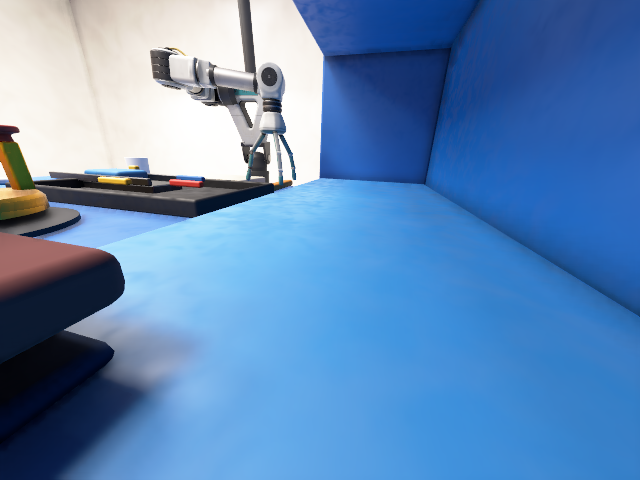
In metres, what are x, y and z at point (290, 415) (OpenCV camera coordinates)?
(-0.010, 0.061, 0.079)

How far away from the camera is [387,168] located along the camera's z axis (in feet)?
2.863

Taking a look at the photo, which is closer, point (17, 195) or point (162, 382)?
point (162, 382)

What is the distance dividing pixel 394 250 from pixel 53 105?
4.947 meters

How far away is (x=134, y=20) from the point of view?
2927mm

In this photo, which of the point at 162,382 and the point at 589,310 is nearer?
the point at 162,382

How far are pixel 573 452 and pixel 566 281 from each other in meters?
0.158

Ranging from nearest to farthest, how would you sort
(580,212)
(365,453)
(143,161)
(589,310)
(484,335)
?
1. (365,453)
2. (484,335)
3. (589,310)
4. (580,212)
5. (143,161)

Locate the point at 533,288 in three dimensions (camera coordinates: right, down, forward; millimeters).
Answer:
(155, 35, 165)

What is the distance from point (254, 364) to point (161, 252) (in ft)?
0.521

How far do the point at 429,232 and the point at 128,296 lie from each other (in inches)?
11.69

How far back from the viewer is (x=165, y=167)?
3543 millimetres

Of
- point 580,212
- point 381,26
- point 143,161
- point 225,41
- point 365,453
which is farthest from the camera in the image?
point 225,41

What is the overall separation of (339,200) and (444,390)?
1.344 feet

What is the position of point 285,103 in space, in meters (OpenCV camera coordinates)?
(-0.426, -1.686, 2.796)

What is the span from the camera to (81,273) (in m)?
0.078

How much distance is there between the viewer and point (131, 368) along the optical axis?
0.093 m

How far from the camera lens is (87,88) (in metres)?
3.353

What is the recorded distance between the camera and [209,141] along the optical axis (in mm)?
3214

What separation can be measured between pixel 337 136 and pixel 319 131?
7.026 feet

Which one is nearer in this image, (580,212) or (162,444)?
(162,444)

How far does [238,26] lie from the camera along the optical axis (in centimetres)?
265.0

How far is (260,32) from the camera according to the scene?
2614 millimetres
